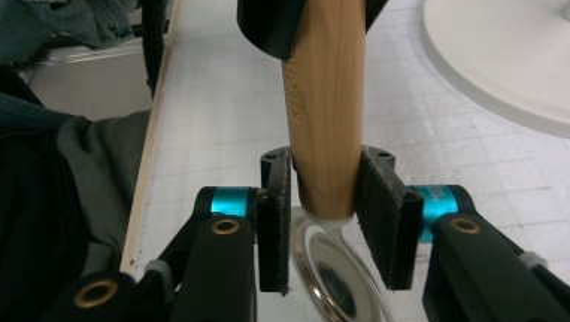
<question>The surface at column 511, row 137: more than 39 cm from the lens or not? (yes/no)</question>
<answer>no</answer>
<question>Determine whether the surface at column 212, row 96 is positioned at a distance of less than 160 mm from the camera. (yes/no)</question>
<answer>no</answer>
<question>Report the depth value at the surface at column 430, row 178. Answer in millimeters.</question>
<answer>Maybe 189 mm.</answer>
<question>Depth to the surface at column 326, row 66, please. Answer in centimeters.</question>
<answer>It's 7 cm away.</answer>
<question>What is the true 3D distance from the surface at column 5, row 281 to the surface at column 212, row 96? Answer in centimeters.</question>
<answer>Straight line: 20 cm.</answer>
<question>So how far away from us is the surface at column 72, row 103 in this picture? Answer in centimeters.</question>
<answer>124 cm from the camera.</answer>
